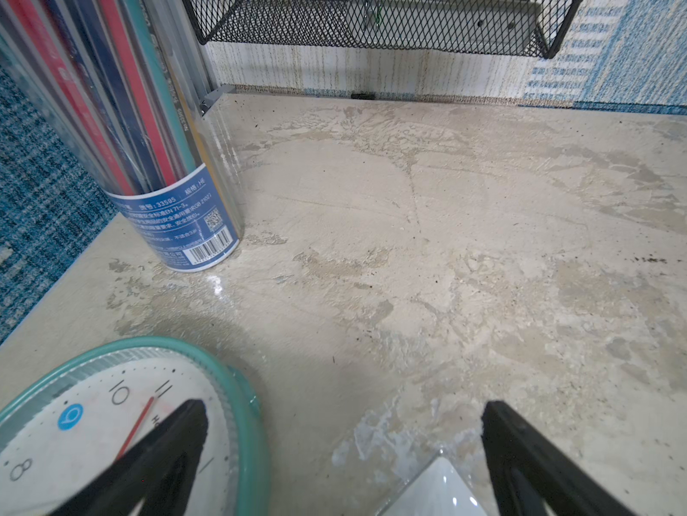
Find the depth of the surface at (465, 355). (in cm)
16.1 cm
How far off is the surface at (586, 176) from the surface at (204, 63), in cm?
45.2 cm
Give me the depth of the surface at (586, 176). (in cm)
24.4 cm
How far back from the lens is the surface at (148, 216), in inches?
6.8 in
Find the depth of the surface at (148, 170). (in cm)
15.8 cm
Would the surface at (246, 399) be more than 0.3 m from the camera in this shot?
nope
